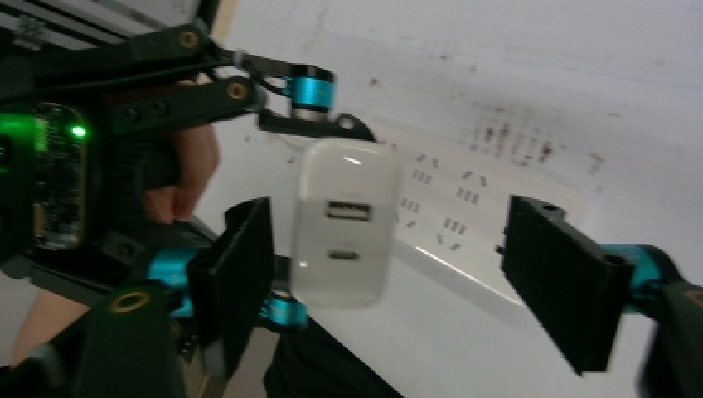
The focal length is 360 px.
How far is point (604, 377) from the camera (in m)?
0.236
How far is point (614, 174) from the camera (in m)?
0.242
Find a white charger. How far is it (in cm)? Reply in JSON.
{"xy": [350, 171], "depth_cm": 11.4}
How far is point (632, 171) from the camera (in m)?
0.236
